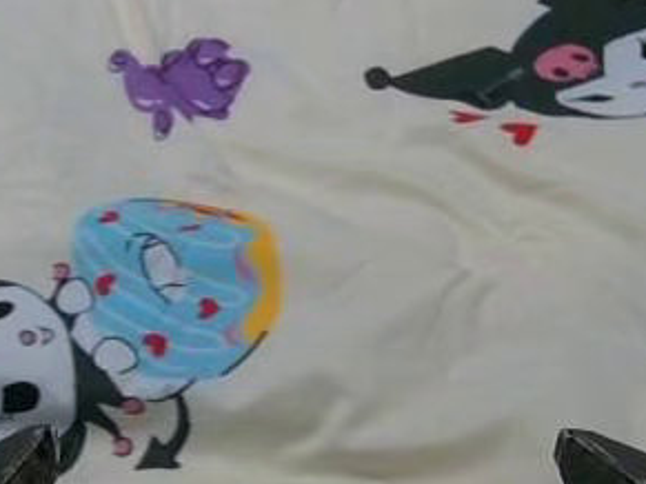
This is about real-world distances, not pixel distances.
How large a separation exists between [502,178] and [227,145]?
0.17 m

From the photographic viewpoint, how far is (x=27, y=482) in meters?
0.10

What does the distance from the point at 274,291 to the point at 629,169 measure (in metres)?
0.21

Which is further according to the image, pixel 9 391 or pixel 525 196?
pixel 525 196

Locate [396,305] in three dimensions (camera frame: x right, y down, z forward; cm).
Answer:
(3.6, 3.3, 46.4)

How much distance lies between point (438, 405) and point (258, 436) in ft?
0.28

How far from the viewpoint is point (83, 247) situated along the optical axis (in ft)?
1.62

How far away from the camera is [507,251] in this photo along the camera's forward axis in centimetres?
49.0

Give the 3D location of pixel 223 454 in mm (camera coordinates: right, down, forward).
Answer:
(-48, 101, 426)

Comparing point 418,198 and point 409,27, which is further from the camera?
point 409,27

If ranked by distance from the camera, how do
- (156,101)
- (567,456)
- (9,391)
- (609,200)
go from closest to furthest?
(567,456) → (9,391) → (609,200) → (156,101)

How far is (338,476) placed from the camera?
414mm

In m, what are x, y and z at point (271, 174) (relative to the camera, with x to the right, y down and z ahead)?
(-0.031, -0.039, 0.551)

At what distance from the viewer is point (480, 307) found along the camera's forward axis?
462mm

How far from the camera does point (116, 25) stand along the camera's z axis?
66.4 cm

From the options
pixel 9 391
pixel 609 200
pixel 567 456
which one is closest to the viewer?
pixel 567 456

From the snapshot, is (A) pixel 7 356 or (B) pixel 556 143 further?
(B) pixel 556 143

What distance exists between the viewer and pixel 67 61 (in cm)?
63.8

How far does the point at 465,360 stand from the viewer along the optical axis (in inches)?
17.33

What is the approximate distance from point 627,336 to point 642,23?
0.862 feet

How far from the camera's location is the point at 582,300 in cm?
46.1

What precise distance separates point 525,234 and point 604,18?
20.3 cm

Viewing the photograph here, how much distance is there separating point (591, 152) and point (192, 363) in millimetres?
259
